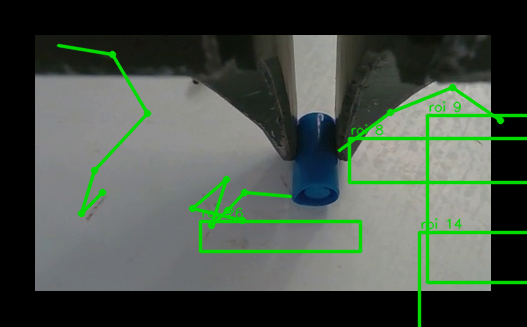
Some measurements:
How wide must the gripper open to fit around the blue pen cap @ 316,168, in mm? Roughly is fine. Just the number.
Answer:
15
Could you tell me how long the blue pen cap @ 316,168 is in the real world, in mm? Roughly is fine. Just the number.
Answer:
33
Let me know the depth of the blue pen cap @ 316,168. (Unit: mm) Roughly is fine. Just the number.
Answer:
135
